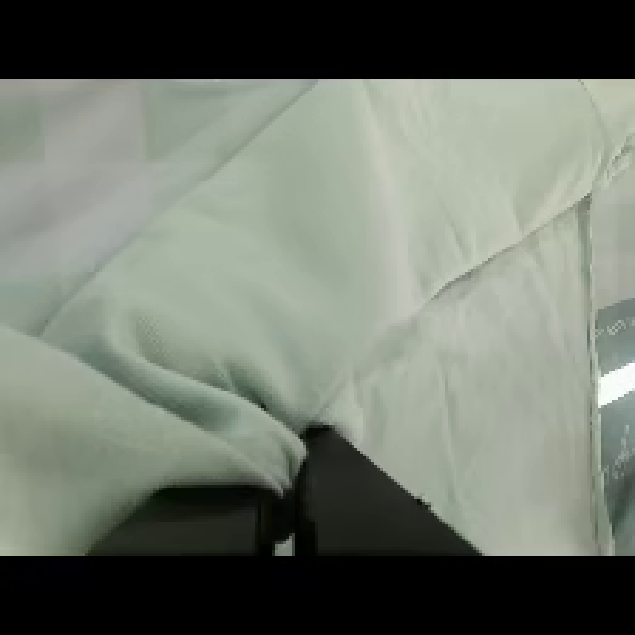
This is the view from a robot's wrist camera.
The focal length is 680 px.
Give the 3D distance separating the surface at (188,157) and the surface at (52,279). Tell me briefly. The distance from the surface at (188,157) to the surface at (52,279) is 0.072 m.
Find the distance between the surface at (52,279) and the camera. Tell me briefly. From where the picture was taken, the surface at (52,279) is about 0.237 m away.
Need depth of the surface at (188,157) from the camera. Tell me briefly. From the viewpoint of this photo, the surface at (188,157) is 0.267 m away.
